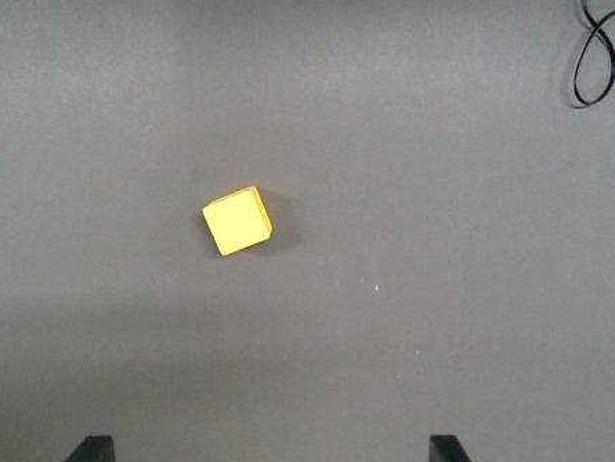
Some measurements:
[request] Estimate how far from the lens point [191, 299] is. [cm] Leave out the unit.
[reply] 57.0
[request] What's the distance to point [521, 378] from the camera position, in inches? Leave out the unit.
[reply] 23.1
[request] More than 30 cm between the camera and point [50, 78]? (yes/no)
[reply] yes
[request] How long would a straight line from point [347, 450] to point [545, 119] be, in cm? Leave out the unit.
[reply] 41.3
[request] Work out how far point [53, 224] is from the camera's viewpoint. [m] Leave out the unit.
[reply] 0.556
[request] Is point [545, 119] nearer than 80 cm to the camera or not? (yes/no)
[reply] yes
